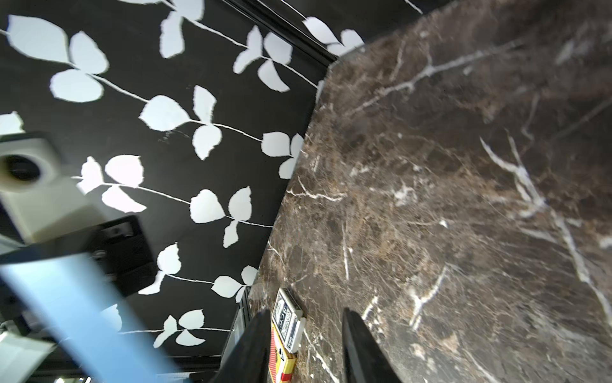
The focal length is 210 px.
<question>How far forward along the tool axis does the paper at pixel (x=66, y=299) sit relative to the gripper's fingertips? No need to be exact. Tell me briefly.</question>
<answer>Roughly 4 cm ahead of the tips.</answer>
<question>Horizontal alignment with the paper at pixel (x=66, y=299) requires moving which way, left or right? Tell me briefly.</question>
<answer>Pretty sure it's left.</answer>
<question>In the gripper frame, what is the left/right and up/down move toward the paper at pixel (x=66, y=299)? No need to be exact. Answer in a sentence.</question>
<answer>Move the gripper 17 cm to the left and 4 cm down.</answer>
